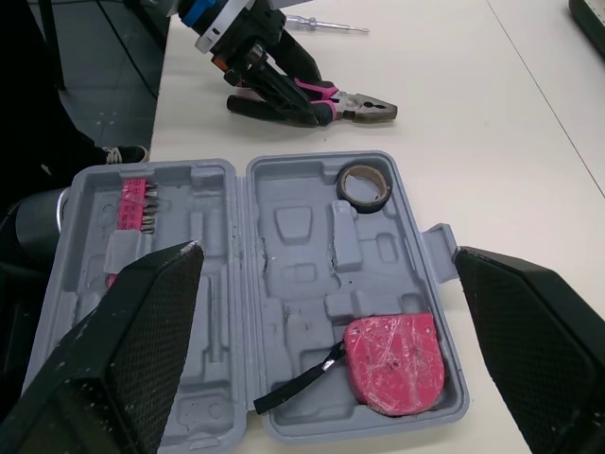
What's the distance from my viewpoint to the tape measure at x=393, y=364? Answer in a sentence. The distance from the camera to the tape measure at x=393, y=364 is 21.3 centimetres.
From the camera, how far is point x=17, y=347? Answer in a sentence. Along the camera's viewing axis, point x=17, y=347 is 22.7 centimetres out.
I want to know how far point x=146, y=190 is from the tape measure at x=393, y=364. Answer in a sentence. A string stretched from point x=146, y=190 to the tape measure at x=393, y=364 would measure 21.2 centimetres.
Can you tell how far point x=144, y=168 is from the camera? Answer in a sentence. Point x=144, y=168 sits 27.6 centimetres from the camera.
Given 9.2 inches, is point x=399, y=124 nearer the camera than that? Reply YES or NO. NO
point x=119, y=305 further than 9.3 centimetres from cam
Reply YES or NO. NO
